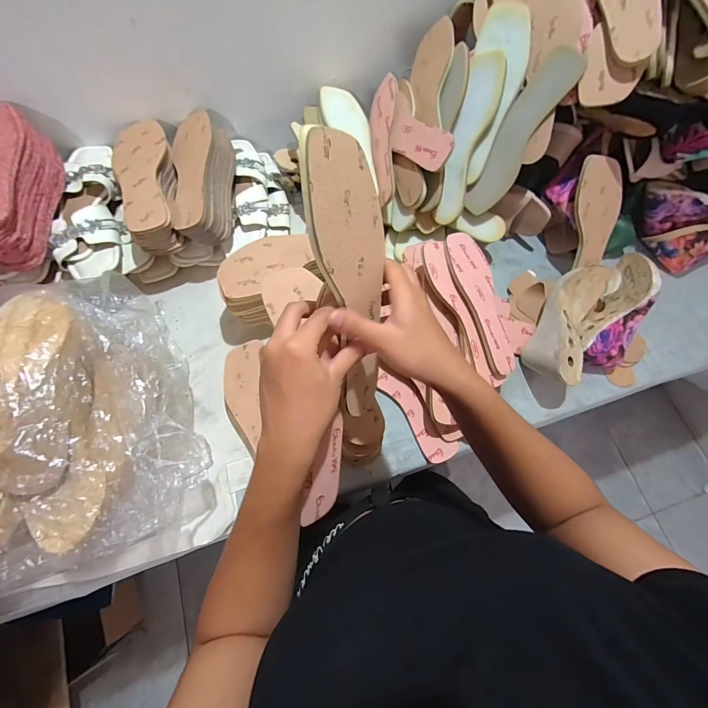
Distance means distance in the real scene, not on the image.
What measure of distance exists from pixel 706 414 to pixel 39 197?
2.027 metres

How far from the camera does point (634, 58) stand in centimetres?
47.7

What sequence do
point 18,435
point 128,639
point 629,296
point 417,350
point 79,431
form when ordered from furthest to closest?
point 128,639, point 629,296, point 79,431, point 18,435, point 417,350

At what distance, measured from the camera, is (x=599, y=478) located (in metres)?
1.353

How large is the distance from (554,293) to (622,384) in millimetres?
197

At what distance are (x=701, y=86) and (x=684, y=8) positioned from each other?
0.386 feet

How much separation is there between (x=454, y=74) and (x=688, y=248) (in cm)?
53.5

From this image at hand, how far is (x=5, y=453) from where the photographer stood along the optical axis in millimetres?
326

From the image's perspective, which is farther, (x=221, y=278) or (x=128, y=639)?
(x=128, y=639)

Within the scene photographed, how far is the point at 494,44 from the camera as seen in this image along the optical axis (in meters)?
0.537

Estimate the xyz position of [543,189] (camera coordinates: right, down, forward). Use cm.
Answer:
(35.6, -31.0, 66.0)

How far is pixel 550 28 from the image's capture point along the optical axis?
51.7cm

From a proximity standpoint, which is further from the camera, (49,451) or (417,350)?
(49,451)

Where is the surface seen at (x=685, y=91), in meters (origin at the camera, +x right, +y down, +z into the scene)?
(0.492, -0.389, 0.520)

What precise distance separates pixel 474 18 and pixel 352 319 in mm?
629

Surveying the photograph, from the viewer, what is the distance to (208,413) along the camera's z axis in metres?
0.564

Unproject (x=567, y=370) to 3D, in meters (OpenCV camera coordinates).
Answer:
(0.327, 0.025, 0.537)

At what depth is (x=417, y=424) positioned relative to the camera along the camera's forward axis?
0.562 meters

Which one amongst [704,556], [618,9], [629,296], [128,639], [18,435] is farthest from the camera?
[704,556]

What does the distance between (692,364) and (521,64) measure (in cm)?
58.9

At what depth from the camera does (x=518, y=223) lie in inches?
27.00

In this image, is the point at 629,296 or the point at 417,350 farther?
the point at 629,296

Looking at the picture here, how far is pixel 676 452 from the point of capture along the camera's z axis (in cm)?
135.1
